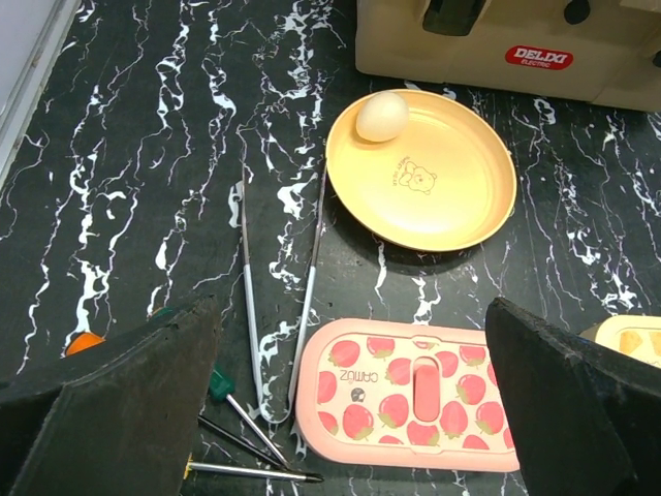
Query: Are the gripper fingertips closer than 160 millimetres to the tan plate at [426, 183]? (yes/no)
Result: no
